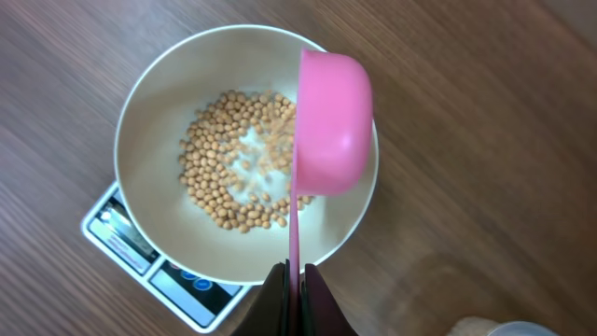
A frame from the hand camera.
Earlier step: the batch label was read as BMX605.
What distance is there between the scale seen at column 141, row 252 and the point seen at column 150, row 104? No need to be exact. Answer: 0.14 m
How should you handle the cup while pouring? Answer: Tilt it slowly and keep it over the bowl.
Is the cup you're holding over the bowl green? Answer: No, the cup over the bowl is pink.
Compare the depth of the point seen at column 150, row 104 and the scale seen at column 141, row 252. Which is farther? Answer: the scale
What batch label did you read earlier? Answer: The batch label you read earlier was BMX605.
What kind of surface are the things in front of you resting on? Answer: They are resting on a brown wooden surface.
